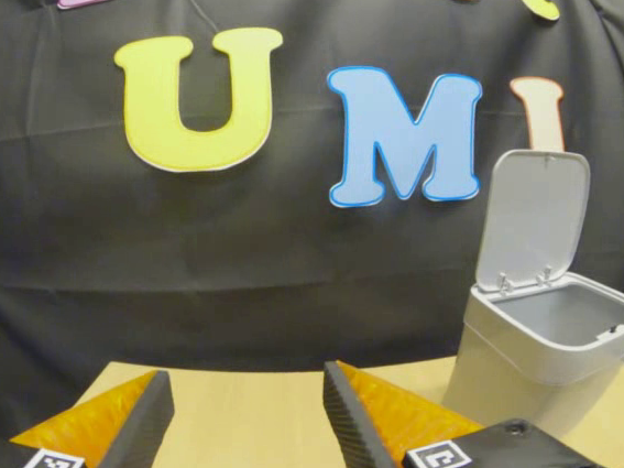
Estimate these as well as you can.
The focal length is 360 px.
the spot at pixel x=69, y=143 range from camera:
43.2 cm.
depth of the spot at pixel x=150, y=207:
48.8 cm.
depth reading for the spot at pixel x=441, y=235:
56.6 cm.
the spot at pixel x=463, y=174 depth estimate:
54.1 cm.
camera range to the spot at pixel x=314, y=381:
58.7 cm.
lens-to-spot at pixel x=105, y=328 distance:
51.3 cm.
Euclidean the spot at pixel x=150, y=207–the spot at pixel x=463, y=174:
50.4 cm.
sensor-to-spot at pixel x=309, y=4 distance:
44.0 cm.
